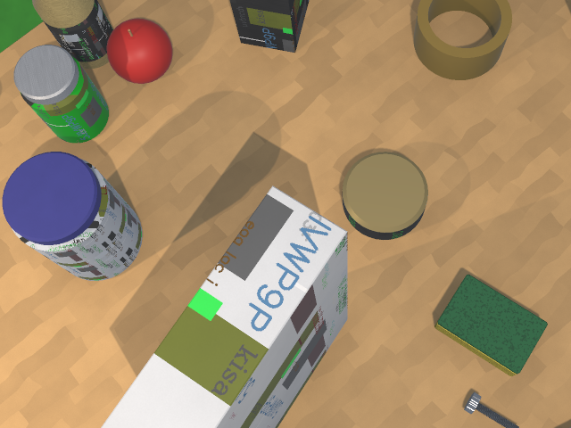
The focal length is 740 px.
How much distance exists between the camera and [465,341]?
68.8 centimetres

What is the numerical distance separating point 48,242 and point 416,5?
474mm

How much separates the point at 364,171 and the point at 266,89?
0.511 ft

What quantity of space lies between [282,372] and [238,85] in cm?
39.0

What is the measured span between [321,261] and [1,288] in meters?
0.455

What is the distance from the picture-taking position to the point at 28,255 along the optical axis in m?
0.775

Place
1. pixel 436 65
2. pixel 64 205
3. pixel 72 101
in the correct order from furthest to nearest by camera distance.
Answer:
pixel 436 65, pixel 72 101, pixel 64 205

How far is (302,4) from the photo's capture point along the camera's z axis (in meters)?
0.803

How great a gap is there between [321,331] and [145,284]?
23.4 centimetres

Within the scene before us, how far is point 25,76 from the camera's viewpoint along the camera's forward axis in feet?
2.355

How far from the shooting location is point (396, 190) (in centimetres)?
72.7

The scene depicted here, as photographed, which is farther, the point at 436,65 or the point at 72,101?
the point at 436,65

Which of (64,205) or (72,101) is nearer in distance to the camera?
(64,205)

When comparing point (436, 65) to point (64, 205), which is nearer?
point (64, 205)

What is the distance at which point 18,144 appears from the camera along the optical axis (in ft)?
2.672

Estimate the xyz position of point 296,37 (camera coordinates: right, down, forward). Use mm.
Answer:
(12, -192, 811)

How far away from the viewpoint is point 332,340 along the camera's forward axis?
707mm

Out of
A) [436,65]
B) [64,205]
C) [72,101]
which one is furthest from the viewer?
[436,65]

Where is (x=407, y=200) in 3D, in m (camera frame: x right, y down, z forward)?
(0.119, -0.014, 0.723)

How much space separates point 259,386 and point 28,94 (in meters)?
0.400

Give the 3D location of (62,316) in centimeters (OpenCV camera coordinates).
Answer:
(-22.2, 10.3, 75.2)

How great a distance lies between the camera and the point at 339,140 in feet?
2.580

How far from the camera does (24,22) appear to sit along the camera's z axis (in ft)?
5.769
